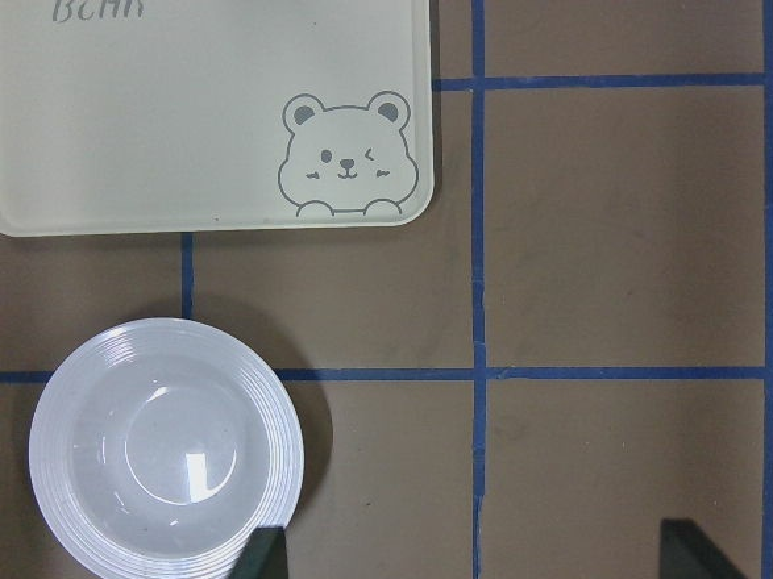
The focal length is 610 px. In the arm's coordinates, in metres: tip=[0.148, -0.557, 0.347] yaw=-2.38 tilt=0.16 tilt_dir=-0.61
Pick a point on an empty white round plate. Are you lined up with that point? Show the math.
Empty white round plate: at (163, 471)
Spot straight below the gripper: (454, 402)
Gap right in the image ~ -0.243 m
Gap up in the image ~ -0.052 m
Image right, in the arm's axes = (cos(yaw), sin(yaw)) = (cos(-2.38), sin(-2.38)) = (-0.724, -0.690)
Image up, in the arm's axes = (-sin(yaw), cos(yaw)) = (0.690, -0.724)
Move = gap right * image right + gap up * image up = -0.243 * (-0.724, -0.690) + (-0.052) * (0.690, -0.724) = (0.140, 0.205) m
Target = tip + move = (0.148, -0.557) + (0.140, 0.205) = (0.288, -0.352) m
Length of the move = sqrt(0.140**2 + 0.205**2) = 0.248 m
Lined up (within 0.02 m)? 0.248 >= 0.02, so no
